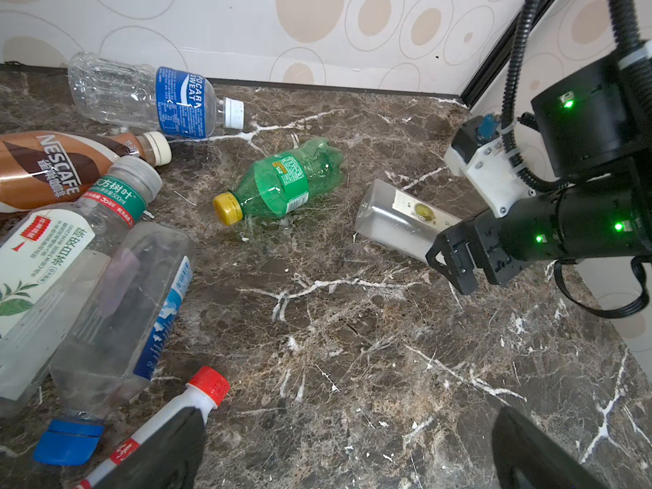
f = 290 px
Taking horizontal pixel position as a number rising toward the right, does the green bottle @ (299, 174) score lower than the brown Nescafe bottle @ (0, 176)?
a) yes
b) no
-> b
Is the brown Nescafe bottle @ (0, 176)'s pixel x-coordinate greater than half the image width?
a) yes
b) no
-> b
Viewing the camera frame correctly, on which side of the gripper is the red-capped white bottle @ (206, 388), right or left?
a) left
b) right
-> a
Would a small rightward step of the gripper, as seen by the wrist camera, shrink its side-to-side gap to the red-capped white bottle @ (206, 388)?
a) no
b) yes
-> a
